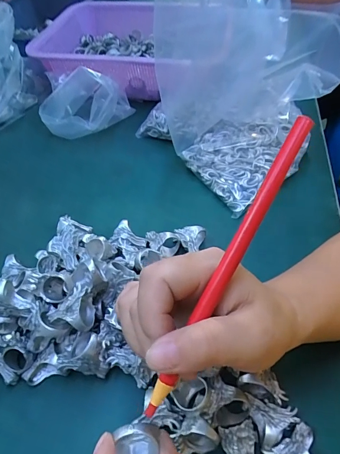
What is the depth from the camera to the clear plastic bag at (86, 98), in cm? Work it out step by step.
Opposite edges: (52, 134), (116, 82)
Physical size across the line of sight ≈ 11.7 cm
Size in pixels = √((116 − 52)² + (134 − 82)²) = 82 px
Focal length ≈ 330 px
Distance = focal length × physical size / size in pixels = 330 × 11.7 / 82 = 47.1 cm
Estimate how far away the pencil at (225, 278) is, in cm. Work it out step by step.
Opposite edges: (307, 117), (146, 418)
Physical size across the line of sight ≈ 17.6 cm
Size in pixels = √((307 − 146)² + (418 − 117)²) = 341 px
Distance = focal length × physical size / size in pixels = 330 × 17.6 / 341 = 17.0 cm
